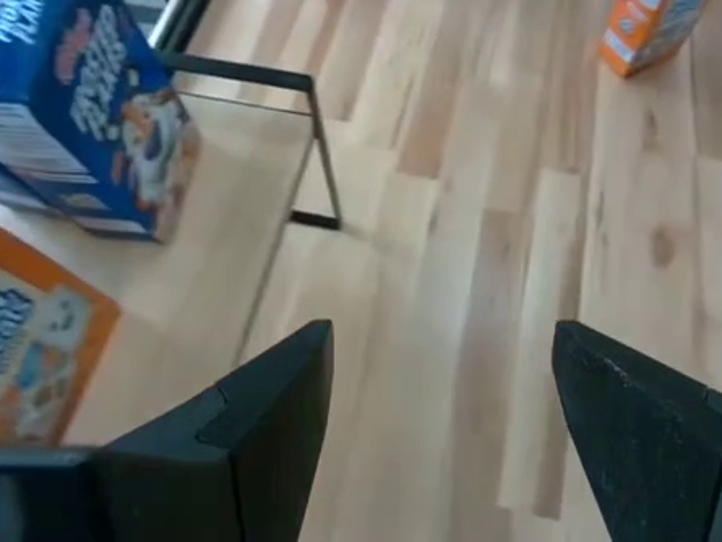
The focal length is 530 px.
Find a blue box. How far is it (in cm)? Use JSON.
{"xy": [39, 72], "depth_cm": 17.8}
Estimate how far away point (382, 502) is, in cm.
36.6
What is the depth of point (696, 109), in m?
0.50
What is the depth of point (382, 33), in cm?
53.7
